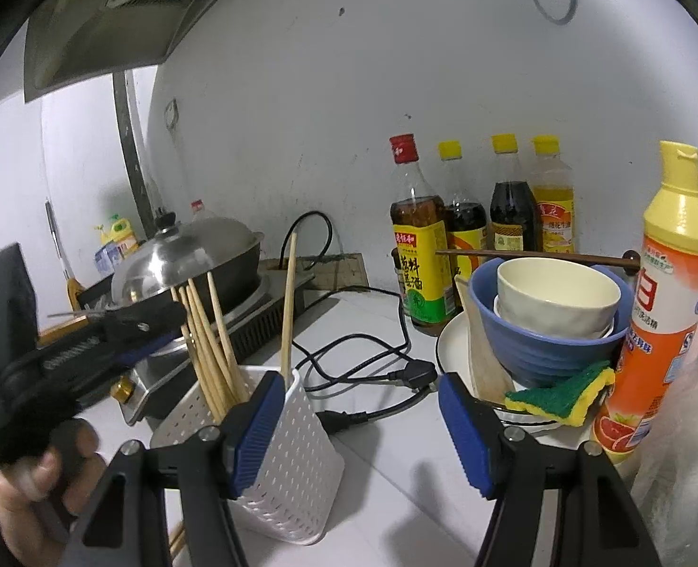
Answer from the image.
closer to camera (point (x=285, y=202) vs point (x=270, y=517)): point (x=270, y=517)
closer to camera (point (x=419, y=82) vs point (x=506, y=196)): point (x=506, y=196)
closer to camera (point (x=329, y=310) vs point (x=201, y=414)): point (x=201, y=414)
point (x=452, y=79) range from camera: 32.2 centimetres
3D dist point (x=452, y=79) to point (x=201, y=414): 49.7 centimetres
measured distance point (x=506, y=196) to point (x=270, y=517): 38.9 centimetres
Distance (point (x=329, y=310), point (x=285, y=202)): 26.1 centimetres
